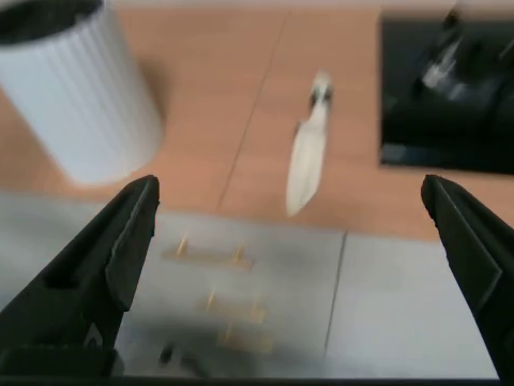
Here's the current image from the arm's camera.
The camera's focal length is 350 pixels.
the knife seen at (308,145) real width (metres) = 0.047
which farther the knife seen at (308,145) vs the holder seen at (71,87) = knife
